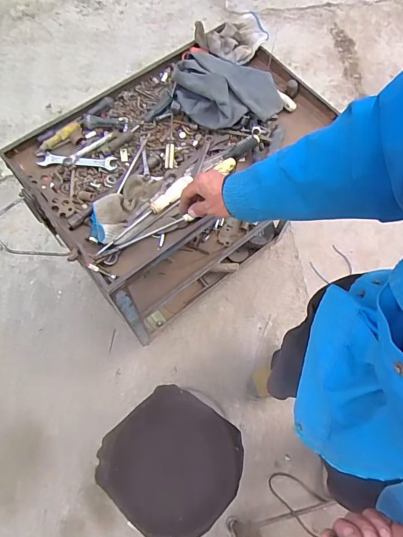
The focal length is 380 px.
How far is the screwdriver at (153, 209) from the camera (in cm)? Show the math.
Edges: (98, 256), (190, 175)
Real size across the line of sight ≈ 24.3 cm
Apparent size = sqrt((190 - 98)^2 + (256 - 175)^2) = 123 px
Depth = focal length * real size / apparent size = 380 * 24.3 / 123 = 75.1 cm
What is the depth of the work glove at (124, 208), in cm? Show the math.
Edges: (150, 176), (89, 240)
Real size across the line of sight ≈ 17.8 cm
Apparent size = sqrt((150 - 89)^2 + (240 - 176)^2) = 88 px
Depth = focal length * real size / apparent size = 380 * 17.8 / 88 = 76.9 cm
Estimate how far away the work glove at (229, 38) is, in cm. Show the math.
Edges: (194, 38), (268, 38)
Real size across the line of sight ≈ 17.7 cm
Apparent size = 268 - 194 = 74 px
Depth = focal length * real size / apparent size = 380 * 17.7 / 74 = 90.9 cm
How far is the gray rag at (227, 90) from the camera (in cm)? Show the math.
Edges: (171, 76), (282, 109)
Real size across the line of sight ≈ 25.6 cm
Apparent size = sqrt((282 - 171)^2 + (109 - 76)^2) = 116 px
Depth = focal length * real size / apparent size = 380 * 25.6 / 116 = 83.9 cm
